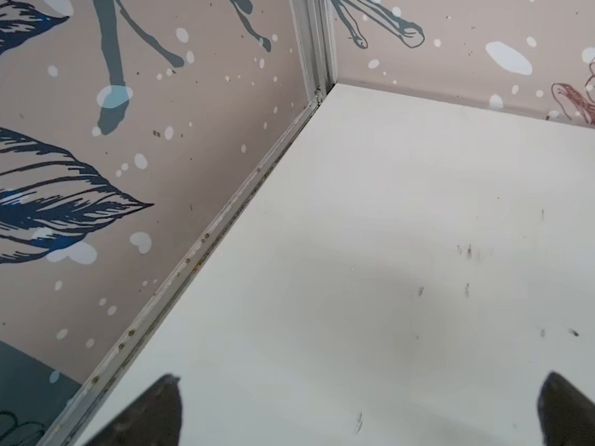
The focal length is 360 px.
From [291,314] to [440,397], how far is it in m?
0.133

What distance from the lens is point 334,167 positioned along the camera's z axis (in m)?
0.416

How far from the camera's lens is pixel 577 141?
365 mm

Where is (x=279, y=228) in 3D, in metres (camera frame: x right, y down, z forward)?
(-0.016, 0.004, 0.379)

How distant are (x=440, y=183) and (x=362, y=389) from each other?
0.211m

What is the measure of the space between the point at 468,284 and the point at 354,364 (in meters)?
0.117

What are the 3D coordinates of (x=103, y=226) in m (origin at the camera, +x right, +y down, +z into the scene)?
(-0.165, 0.000, 0.347)

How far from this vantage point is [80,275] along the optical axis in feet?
1.126

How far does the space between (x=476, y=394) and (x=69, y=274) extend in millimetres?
332

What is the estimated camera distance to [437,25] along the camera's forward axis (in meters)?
0.424

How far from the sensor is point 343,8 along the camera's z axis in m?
0.475

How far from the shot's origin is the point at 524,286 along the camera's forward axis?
11.32 inches

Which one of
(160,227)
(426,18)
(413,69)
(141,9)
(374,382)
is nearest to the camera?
(374,382)

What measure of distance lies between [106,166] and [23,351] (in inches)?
5.66

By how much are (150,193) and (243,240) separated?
9.9cm

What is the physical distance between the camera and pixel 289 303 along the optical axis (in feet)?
1.076

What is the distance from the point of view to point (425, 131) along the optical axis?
0.422m

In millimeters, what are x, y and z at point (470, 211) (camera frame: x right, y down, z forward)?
(177, -11, 342)

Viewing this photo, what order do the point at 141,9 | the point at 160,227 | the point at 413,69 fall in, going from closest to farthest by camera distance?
1. the point at 141,9
2. the point at 160,227
3. the point at 413,69

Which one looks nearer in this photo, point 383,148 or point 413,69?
point 383,148

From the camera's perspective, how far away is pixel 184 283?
42.5cm

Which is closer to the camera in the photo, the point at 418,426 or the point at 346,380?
the point at 418,426

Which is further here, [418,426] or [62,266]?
[62,266]
